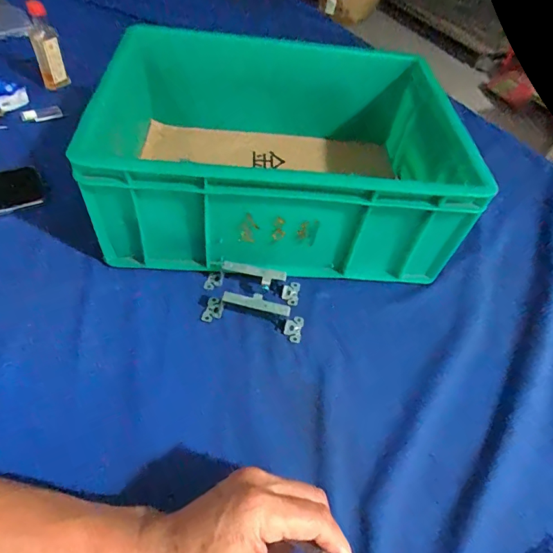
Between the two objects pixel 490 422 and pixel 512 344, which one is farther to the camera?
pixel 512 344

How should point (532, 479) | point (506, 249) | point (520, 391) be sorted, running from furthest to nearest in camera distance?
point (506, 249) > point (520, 391) > point (532, 479)

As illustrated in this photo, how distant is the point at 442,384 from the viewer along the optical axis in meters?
0.415

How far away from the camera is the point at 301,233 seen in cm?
43.8

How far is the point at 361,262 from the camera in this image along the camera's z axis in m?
0.477

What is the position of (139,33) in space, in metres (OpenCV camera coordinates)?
(-0.150, -0.267, 0.454)

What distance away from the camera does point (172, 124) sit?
0.592 metres

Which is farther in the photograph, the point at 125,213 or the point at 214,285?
the point at 214,285

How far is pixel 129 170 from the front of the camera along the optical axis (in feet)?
1.145

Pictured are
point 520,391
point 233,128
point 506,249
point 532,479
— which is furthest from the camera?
point 233,128

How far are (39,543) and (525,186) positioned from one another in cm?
70.5

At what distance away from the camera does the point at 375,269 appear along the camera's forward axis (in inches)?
19.07

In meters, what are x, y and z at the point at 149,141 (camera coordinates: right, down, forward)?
(-0.181, -0.193, 0.589)

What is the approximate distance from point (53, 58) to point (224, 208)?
0.473 m

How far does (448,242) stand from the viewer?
1.494 feet

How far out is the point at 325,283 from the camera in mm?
486

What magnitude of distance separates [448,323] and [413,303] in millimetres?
43

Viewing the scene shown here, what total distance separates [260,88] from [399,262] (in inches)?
12.39

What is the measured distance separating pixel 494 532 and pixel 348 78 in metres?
0.550

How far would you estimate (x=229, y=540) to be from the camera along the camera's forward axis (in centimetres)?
24.2

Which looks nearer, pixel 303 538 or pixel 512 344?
pixel 303 538

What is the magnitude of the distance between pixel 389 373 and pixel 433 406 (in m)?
0.050

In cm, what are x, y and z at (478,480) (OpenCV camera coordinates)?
(17.3, 17.4, 35.4)
